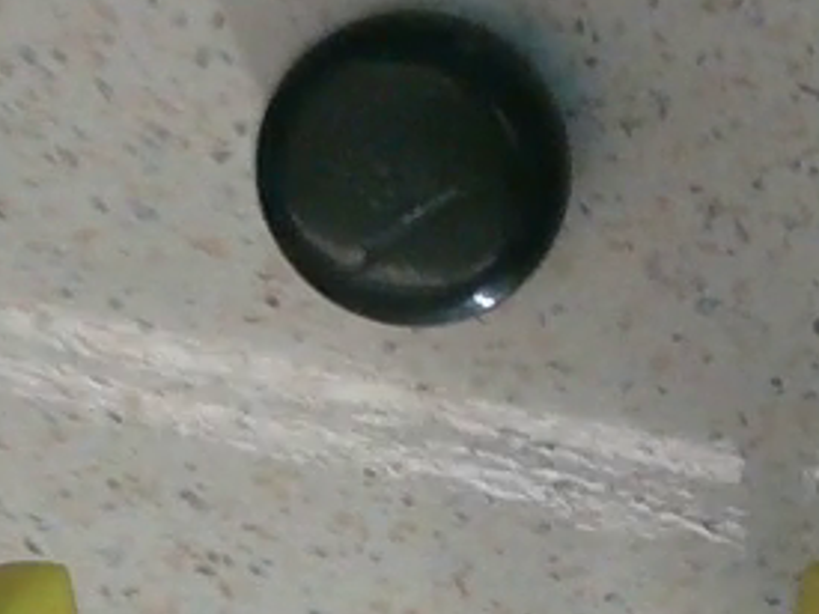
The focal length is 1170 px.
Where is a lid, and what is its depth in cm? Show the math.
Pixel: (415, 150)
Opposite edges: (257, 168), (567, 168)
Size in the image = 567 - 257 = 310 px
True size: about 4.7 cm
Distance = focal length * true size / size in the image = 1170 * 4.7 / 310 = 17.7 cm
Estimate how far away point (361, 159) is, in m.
0.174
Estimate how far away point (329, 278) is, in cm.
18.2
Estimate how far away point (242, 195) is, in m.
0.201
